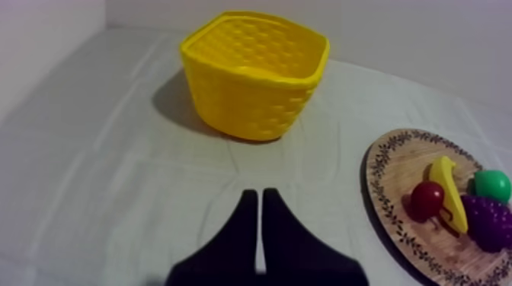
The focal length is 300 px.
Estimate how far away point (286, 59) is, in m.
0.532
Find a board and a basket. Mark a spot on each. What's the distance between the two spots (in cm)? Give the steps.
Board: at (372, 190), depth ~ 37.3 cm
Basket: at (251, 103), depth ~ 36.5 cm
Gap in the image plane ~ 19.9 cm
Depth gap = 37.3 - 36.5 = 0.8 cm
Straight-line distance = sqrt(gap in the image plane**2 + depth gap**2) = sqrt(19.9**2 + 0.8**2) = 19.9 cm
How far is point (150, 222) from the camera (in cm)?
30.1
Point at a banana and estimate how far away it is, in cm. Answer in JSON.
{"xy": [449, 202], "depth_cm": 34.8}
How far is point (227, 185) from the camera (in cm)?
36.0
